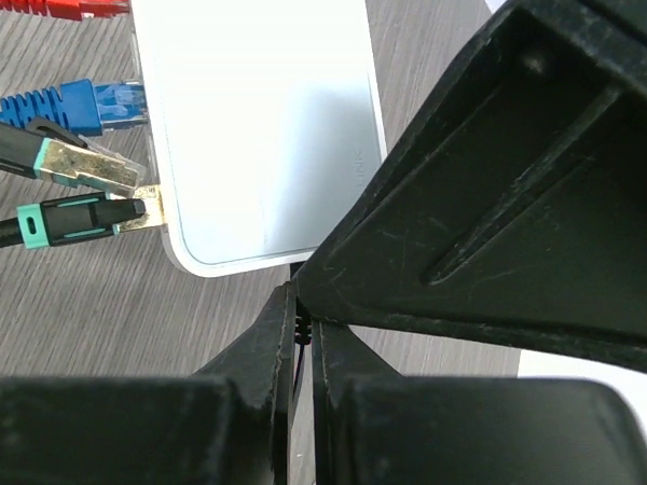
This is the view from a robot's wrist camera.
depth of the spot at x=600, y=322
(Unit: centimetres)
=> 7.6
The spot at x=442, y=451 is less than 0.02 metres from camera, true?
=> no
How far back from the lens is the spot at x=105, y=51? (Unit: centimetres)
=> 20.4
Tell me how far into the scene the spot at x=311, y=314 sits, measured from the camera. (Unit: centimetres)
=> 11.3
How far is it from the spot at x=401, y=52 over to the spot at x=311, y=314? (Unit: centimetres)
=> 32.1
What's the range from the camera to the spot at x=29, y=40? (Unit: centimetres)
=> 18.3
